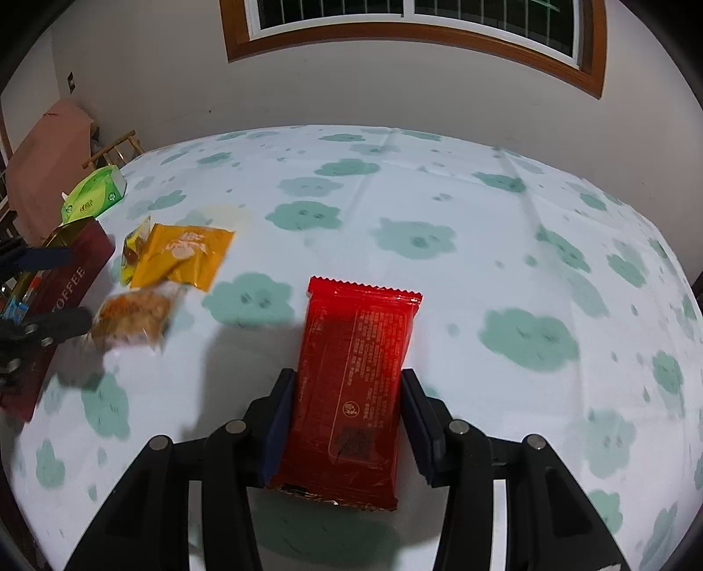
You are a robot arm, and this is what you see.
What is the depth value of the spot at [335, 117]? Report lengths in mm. Roughly 913mm.
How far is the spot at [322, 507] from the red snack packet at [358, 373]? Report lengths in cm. My estimate is 6.4cm.
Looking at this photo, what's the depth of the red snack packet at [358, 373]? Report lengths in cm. 11.2cm.
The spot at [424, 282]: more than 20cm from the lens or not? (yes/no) No
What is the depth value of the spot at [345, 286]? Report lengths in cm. I'd estimate 13.9cm.
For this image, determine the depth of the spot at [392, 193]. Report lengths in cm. It's 23.3cm away.
